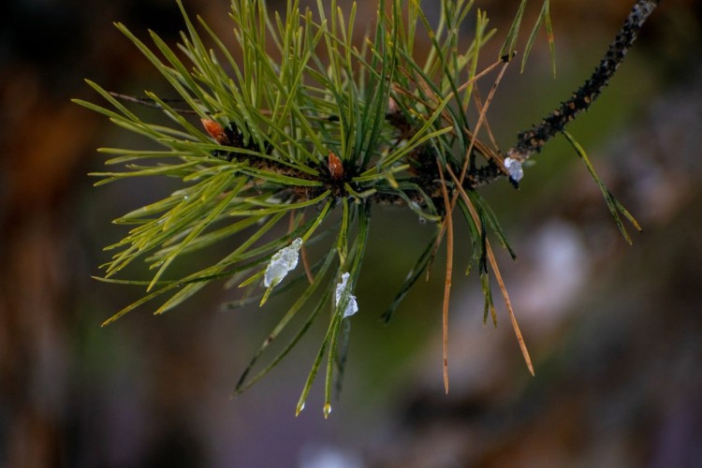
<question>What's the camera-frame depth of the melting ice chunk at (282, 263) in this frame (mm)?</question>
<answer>177 millimeters</answer>
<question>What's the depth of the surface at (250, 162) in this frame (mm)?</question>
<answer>186 millimeters</answer>
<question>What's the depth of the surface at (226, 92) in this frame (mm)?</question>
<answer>182 millimeters</answer>
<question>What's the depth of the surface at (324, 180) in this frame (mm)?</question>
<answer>189 millimeters</answer>
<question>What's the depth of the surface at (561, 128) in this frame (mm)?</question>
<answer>180 millimeters</answer>
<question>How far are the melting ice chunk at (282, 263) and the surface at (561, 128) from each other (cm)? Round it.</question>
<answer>7 centimeters</answer>
